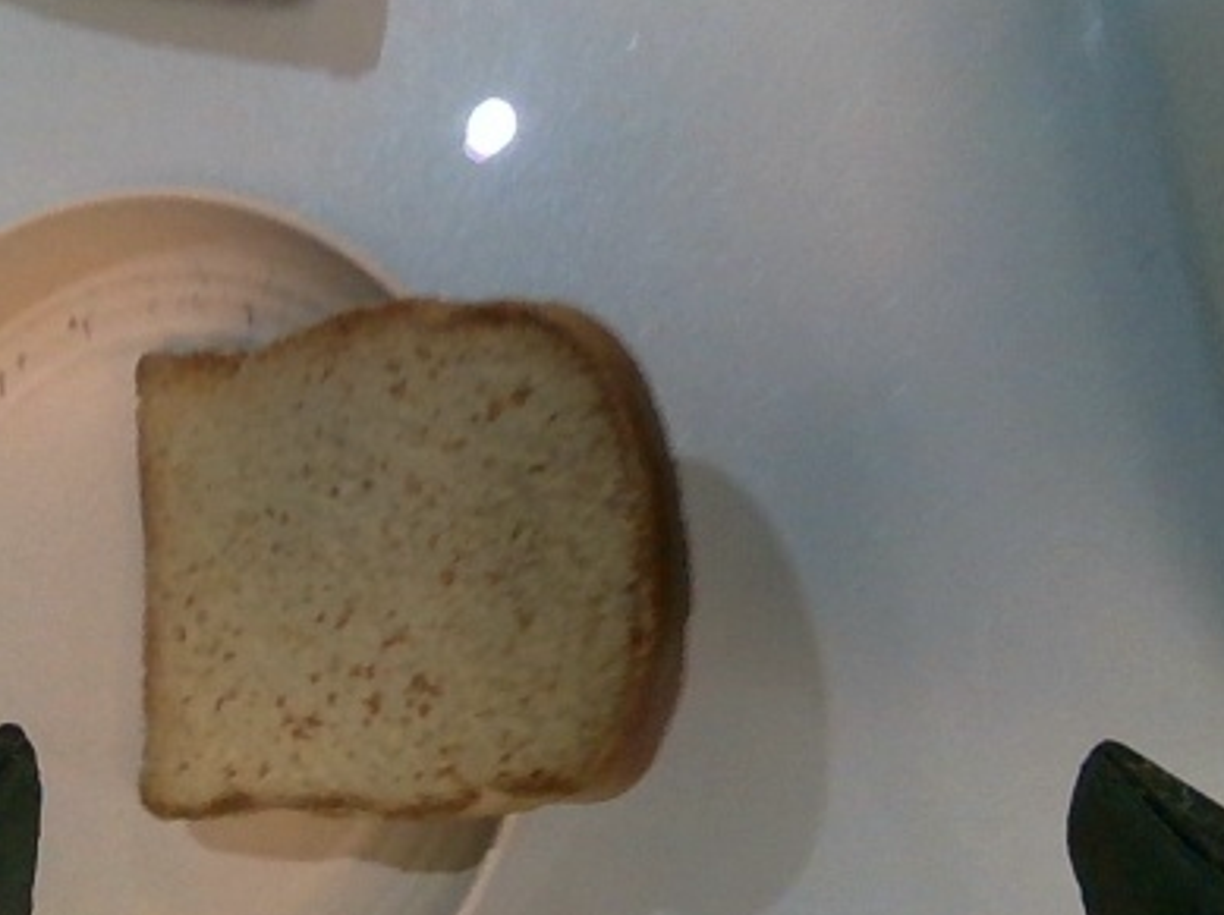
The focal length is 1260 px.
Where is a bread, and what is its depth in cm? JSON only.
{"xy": [420, 548], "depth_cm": 26.2}
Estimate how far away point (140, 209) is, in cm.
32.2
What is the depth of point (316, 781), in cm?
27.4
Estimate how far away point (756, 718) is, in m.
0.282
